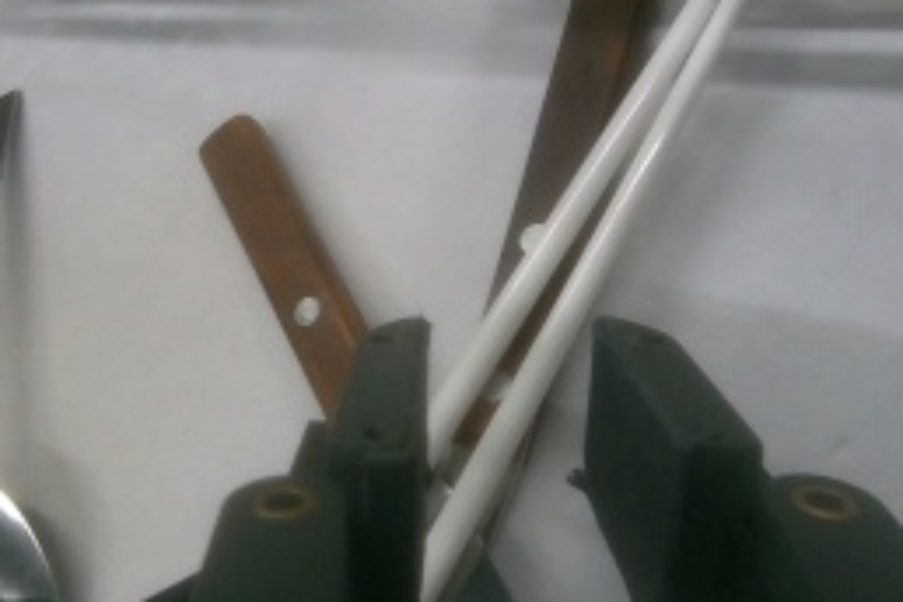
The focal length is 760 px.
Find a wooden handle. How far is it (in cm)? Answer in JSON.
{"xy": [320, 316], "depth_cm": 14.6}
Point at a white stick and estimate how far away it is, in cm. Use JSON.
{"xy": [460, 390], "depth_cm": 12.6}
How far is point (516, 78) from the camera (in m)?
0.16
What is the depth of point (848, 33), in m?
0.13
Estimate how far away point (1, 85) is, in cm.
24.4
